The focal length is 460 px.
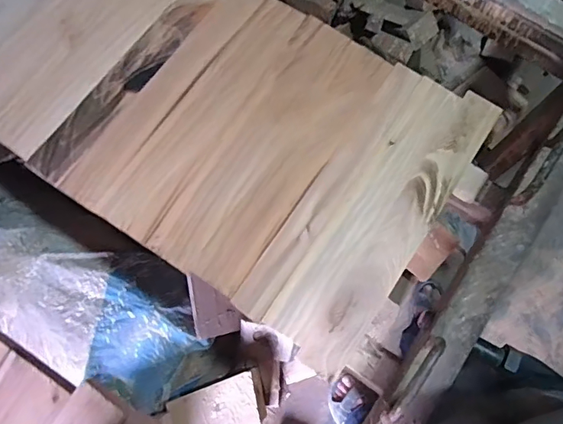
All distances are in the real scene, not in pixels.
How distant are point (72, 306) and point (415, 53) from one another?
3.659 feet

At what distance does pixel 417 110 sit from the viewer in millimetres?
680

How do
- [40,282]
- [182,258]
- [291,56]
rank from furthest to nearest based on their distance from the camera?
1. [40,282]
2. [291,56]
3. [182,258]

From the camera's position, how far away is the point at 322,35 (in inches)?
28.36

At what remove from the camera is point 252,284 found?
0.63m

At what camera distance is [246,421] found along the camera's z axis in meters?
1.09

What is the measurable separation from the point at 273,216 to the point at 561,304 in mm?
1088

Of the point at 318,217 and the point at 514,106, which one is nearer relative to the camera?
the point at 318,217

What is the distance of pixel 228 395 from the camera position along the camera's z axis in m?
1.11

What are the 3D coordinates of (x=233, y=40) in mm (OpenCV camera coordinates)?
(-71, -258, 710)

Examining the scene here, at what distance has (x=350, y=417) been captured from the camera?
1.19m

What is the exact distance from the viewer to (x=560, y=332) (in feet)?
4.15

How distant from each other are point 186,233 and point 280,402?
76.8 cm

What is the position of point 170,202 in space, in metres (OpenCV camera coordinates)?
(-0.158, -0.013, 0.675)

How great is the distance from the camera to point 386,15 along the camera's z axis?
1.32 metres

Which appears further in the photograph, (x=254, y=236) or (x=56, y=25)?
(x=56, y=25)

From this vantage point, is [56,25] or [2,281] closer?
[56,25]

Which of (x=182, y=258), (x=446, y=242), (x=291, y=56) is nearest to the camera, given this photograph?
(x=182, y=258)

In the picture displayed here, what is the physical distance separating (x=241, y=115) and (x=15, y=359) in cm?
44.6

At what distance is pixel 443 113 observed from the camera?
67.5 cm

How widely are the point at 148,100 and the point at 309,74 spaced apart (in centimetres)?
24.6

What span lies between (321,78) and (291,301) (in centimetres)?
33.9

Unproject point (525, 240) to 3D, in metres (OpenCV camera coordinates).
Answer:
(0.323, 0.038, 0.584)
